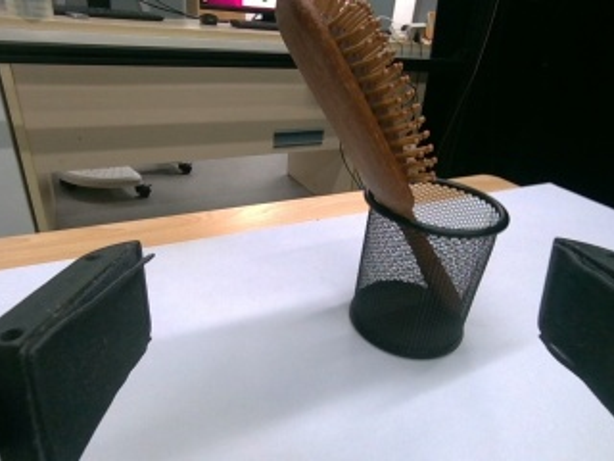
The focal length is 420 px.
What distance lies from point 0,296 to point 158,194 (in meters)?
1.671

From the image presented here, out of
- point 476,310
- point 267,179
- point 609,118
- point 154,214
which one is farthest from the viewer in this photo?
point 267,179

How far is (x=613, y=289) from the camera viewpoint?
74 millimetres

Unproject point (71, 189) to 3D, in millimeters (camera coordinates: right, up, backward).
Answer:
(-1062, 186, -1854)

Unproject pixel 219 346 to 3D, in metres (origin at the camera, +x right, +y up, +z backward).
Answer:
(-0.057, -0.076, -0.271)

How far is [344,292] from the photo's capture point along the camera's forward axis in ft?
1.105

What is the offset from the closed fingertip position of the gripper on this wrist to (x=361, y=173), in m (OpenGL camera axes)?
(0.023, 0.039, -0.120)

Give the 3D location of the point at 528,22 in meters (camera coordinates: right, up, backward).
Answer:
(0.707, 0.665, -1.331)

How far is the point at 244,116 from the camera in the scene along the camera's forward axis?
4.759 ft

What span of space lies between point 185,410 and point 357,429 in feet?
0.312

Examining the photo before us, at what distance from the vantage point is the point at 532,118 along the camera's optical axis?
144.1 cm

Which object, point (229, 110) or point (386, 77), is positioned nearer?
point (386, 77)

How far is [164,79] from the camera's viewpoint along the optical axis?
4.173 feet

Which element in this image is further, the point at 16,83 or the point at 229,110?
the point at 229,110

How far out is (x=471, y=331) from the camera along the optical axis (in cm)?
30.8

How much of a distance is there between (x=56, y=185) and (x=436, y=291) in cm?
203.5

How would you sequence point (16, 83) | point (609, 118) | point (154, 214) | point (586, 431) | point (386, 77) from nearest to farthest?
point (386, 77) < point (586, 431) < point (16, 83) < point (609, 118) < point (154, 214)

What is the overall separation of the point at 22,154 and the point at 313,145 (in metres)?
0.967

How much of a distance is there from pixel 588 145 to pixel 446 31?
0.572 meters

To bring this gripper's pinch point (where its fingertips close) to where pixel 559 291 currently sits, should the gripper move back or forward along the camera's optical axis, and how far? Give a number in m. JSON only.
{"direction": "back", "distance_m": 0.028}

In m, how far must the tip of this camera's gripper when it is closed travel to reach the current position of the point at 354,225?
0.334

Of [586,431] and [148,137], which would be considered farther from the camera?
[148,137]

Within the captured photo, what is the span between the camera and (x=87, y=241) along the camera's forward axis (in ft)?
1.312

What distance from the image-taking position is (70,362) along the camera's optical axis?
0.063 meters

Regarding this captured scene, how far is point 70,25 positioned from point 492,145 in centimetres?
137.9

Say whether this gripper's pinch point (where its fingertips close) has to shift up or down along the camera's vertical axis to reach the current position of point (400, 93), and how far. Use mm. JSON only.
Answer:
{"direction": "up", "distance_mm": 73}

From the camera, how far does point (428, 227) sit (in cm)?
23.1
